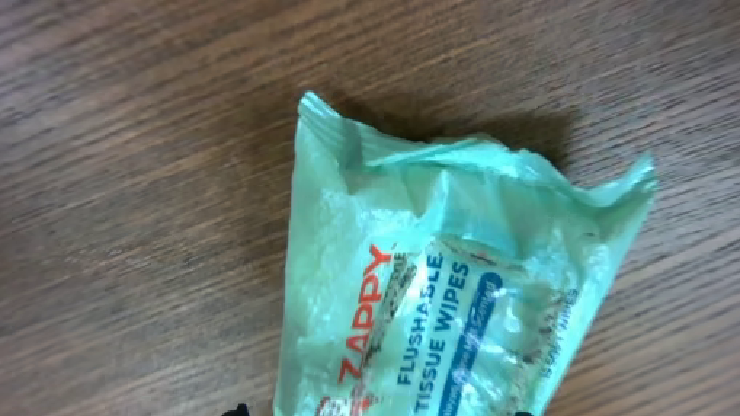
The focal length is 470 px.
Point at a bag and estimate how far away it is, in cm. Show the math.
Location: (457, 252)
Endpoints: (286, 308), (575, 347)
Apparent size = sqrt((575 - 286)^2 + (347 - 308)^2) = 292 px
True size: about 6.3 cm
Depth = focal length * true size / apparent size = 470 * 6.3 / 292 = 10.1 cm
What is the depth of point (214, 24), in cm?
8.7
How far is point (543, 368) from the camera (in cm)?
10.2
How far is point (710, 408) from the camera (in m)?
0.171
